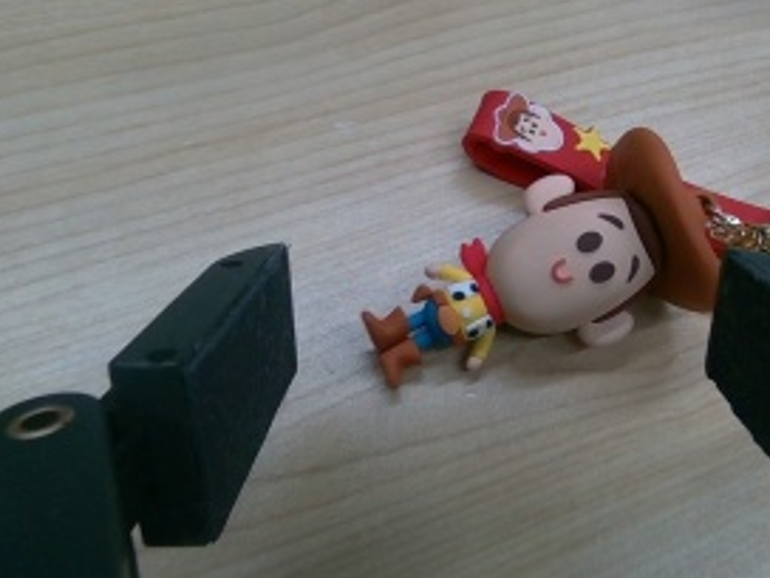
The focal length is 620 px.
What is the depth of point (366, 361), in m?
0.127
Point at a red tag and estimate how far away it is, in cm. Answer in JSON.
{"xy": [525, 143], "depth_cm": 14.4}
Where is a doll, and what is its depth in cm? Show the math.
Position in the image: (604, 245)
Endpoints: (364, 322), (699, 210)
Span in pixels = √((699 − 364)² + (322 − 210)²) = 353 px
Actual span ≈ 7.0 cm
Depth = focal length × actual span / span in pixels = 620 × 7.0 / 353 = 12.3 cm
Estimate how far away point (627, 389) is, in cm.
13.0
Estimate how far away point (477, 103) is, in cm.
16.8
